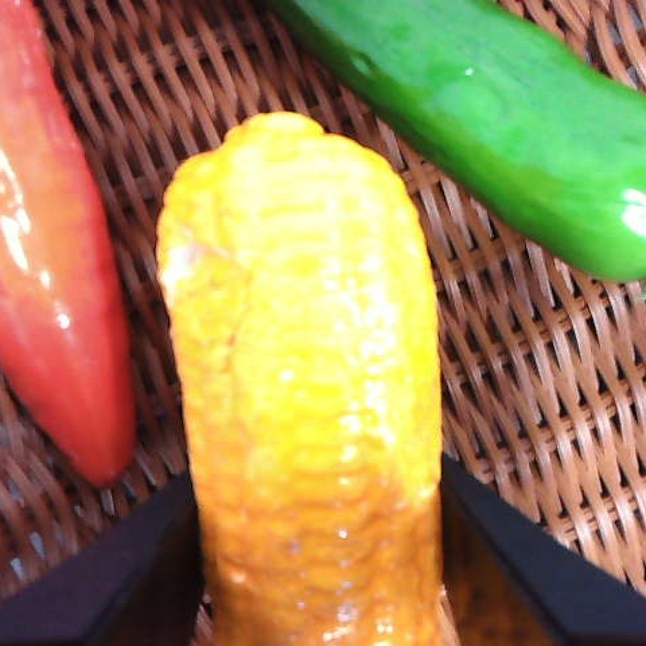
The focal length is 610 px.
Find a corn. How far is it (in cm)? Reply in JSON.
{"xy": [300, 389], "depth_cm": 8.4}
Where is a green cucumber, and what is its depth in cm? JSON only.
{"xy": [516, 121], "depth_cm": 11.1}
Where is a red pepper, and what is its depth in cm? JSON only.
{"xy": [4, 230], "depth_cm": 10.9}
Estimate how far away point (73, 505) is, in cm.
13.6
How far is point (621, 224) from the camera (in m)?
0.106
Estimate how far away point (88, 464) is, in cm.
12.4
